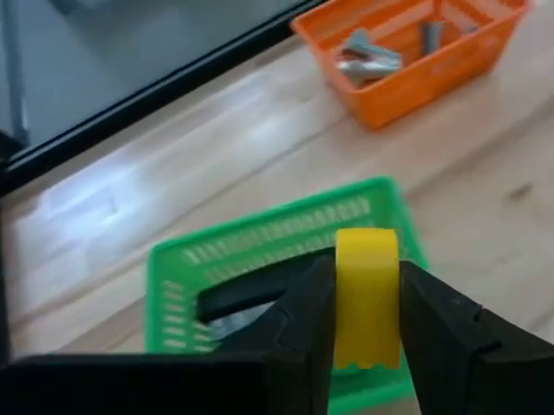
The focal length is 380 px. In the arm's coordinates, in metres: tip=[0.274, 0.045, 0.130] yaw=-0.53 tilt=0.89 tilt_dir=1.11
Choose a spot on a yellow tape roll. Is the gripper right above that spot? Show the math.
Yellow tape roll: at (366, 287)
Where the gripper would land: (366, 276)
Gap right in the image ~ 0.000 m
Gap up in the image ~ -0.007 m
Image right, in the arm's axes = (cos(yaw), sin(yaw)) = (cos(-0.53), sin(-0.53)) = (0.863, -0.506)
Image up, in the arm's axes = (-sin(yaw), cos(yaw)) = (0.506, 0.863)
Move = gap right * image right + gap up * image up = 0.000 * (0.863, -0.506) + (-0.007) * (0.506, 0.863) = (-0.004, -0.006) m
New position = tip + move = (0.274, 0.045) + (-0.004, -0.006) = (0.270, 0.039) m
Length of the move = sqrt((-0.004)**2 + (-0.006)**2) = 0.007 m
Lined up (within 0.02 m)? 0.007 < 0.02, so yes
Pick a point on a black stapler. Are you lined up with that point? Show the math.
Black stapler: at (234, 302)
Where the gripper would land: (366, 276)
Gap right in the image ~ -0.077 m
Gap up in the image ~ 0.027 m (measured in the arm's xy plane; from this camera angle, the point appears below the landing spot)
Image right, in the arm's axes = (cos(yaw), sin(yaw)) = (cos(-0.53), sin(-0.53)) = (0.863, -0.506)
Image up, in the arm's axes = (-sin(yaw), cos(yaw)) = (0.506, 0.863)
Move = gap right * image right + gap up * image up = -0.077 * (0.863, -0.506) + 0.027 * (0.506, 0.863) = (-0.053, 0.062) m
New position = tip + move = (0.274, 0.045) + (-0.053, 0.062) = (0.221, 0.107) m
Length of the move = sqrt((-0.053)**2 + 0.062**2) = 0.082 m
Lined up (within 0.02 m)? 0.082 >= 0.02, so no
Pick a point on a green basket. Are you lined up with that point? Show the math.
Green basket: at (294, 249)
Where the gripper would land: (366, 276)
Gap right in the image ~ -0.044 m
Gap up in the image ~ 0.061 m
Image right, in the arm's axes = (cos(yaw), sin(yaw)) = (cos(-0.53), sin(-0.53)) = (0.863, -0.506)
Image up, in the arm's axes = (-sin(yaw), cos(yaw)) = (0.506, 0.863)
Move = gap right * image right + gap up * image up = -0.044 * (0.863, -0.506) + 0.061 * (0.506, 0.863) = (-0.007, 0.075) m
New position = tip + move = (0.274, 0.045) + (-0.007, 0.075) = (0.267, 0.120) m
Length of the move = sqrt((-0.007)**2 + 0.075**2) = 0.075 m
Lined up (within 0.02 m)? 0.075 >= 0.02, so no
